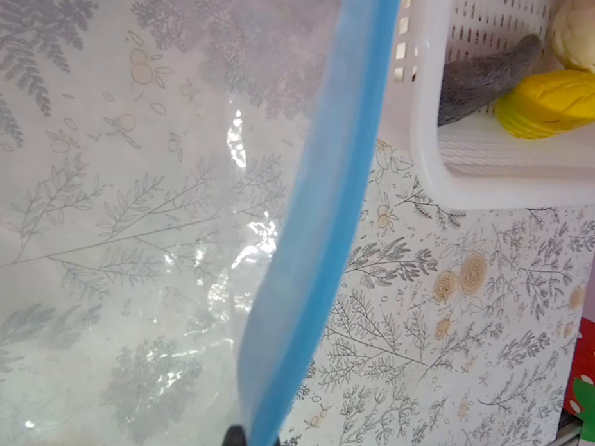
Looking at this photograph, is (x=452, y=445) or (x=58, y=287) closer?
(x=58, y=287)

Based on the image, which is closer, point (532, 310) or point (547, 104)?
point (547, 104)

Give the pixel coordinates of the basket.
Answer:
(554, 188)

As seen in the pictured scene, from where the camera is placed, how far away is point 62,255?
20.6 centimetres

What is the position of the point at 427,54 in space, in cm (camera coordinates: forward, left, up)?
(17.6, -5.1, 6.3)

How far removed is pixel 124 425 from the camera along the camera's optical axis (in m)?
0.25

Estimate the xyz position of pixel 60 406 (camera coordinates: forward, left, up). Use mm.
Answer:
(222, 128, -91)

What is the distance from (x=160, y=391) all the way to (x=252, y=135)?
154 mm

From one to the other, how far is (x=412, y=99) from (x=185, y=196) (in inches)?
5.05

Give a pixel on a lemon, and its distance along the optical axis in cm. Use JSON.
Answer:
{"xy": [551, 104], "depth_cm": 34.4}

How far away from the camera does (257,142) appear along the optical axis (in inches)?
10.13

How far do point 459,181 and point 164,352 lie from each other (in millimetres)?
183

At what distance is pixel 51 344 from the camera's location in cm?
21.2

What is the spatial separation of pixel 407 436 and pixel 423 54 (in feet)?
1.15

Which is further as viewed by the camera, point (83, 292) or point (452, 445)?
point (452, 445)

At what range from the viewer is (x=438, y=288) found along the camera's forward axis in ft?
1.30

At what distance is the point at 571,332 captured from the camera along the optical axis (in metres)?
0.58

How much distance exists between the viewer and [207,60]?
22.8 centimetres

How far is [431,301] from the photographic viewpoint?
1.293 ft
